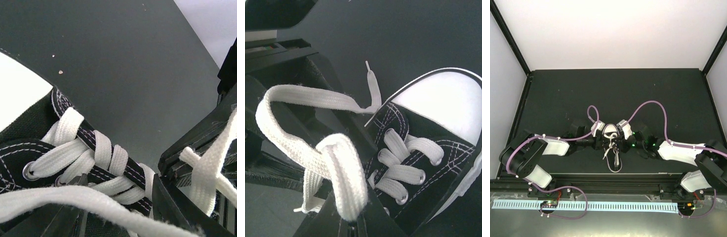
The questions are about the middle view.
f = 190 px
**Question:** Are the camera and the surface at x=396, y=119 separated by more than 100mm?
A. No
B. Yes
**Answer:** B. Yes

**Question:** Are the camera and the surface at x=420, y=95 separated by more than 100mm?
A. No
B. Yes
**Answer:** B. Yes

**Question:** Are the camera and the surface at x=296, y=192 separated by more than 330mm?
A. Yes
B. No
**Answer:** B. No

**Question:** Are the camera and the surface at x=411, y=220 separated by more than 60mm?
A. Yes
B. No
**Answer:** A. Yes

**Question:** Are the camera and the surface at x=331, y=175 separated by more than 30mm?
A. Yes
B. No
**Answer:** A. Yes

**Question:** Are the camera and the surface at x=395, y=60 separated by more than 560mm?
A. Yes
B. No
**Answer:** B. No

